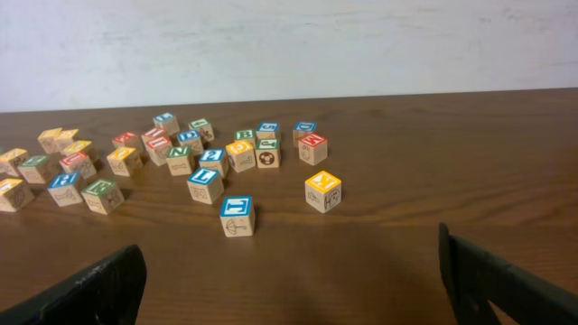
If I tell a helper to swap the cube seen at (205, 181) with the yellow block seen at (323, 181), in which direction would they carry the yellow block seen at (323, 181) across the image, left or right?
left
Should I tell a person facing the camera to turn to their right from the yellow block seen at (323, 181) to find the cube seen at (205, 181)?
yes
